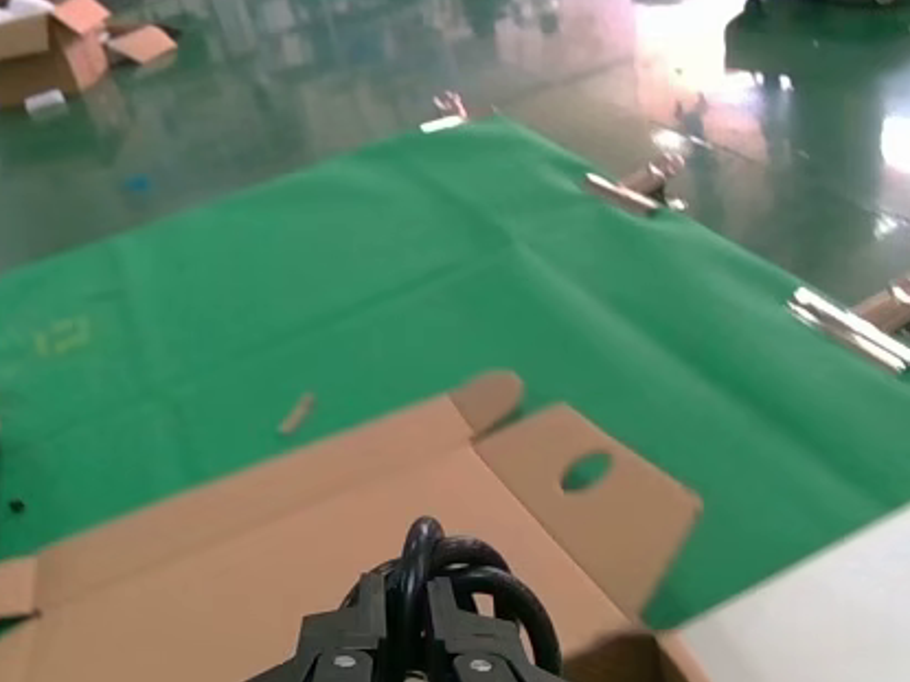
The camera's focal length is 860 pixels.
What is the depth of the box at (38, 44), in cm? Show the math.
Real size ≈ 34.0 cm
Endpoints: (30, 19), (52, 88)
Size in the image = √((52 - 30)² + (88 - 19)²) = 72 px
Distance = focal length × real size / size in the image = 860 × 34.0 / 72 = 406.1 cm
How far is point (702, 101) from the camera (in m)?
2.756
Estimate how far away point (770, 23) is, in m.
3.177
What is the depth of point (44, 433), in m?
0.558
